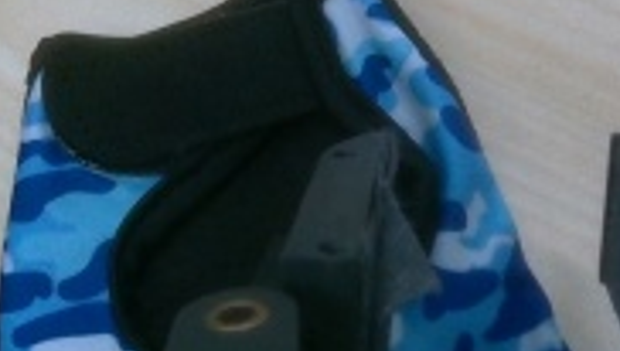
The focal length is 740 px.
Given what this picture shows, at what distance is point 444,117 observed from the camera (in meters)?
0.126

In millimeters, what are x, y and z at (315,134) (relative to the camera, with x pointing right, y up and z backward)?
(2, 7, -136)

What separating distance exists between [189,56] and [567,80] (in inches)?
2.89

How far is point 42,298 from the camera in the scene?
0.128 meters

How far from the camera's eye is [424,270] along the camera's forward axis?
0.323ft

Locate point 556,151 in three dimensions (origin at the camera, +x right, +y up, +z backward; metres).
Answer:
(0.048, 0.005, -0.138)

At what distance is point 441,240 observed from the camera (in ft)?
0.361

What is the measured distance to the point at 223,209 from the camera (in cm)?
13.2

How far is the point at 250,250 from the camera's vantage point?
0.117m

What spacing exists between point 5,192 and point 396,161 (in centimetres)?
8.4

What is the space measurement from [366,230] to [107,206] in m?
0.067

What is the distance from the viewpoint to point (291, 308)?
0.235 ft

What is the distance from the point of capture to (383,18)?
0.444ft

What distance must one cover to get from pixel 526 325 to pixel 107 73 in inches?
3.35

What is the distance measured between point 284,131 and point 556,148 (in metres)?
0.052

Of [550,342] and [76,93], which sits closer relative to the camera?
[550,342]

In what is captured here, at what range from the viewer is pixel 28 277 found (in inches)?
5.11

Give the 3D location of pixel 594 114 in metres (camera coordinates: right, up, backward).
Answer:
(0.056, 0.012, -0.140)

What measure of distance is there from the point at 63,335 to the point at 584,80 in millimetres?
104

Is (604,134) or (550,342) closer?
(550,342)
